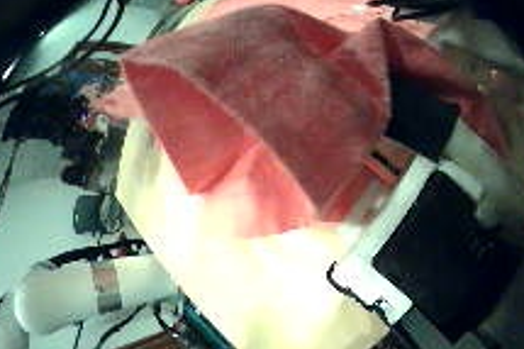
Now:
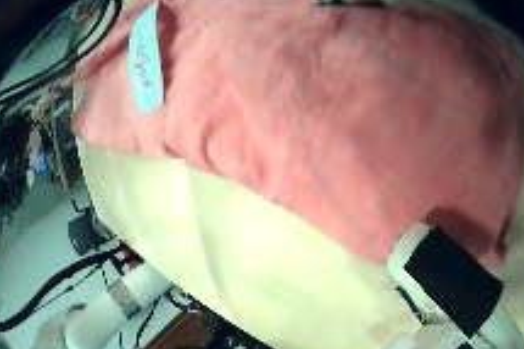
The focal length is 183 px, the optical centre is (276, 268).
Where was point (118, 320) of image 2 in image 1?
[87, 306]
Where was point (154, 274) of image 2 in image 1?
[155, 273]
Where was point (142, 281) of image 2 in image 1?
[137, 277]
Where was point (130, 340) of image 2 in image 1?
[91, 339]
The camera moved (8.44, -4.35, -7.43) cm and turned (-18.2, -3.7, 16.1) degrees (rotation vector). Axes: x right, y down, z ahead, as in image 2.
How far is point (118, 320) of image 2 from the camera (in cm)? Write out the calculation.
In image 1: (87, 306)
Lens distortion: too large to triangulate
Estimated depth ≈ 31.9 cm
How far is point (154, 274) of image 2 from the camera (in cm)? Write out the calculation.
In image 1: (155, 273)
Lens distortion: too large to triangulate
Estimated depth ≈ 39.1 cm
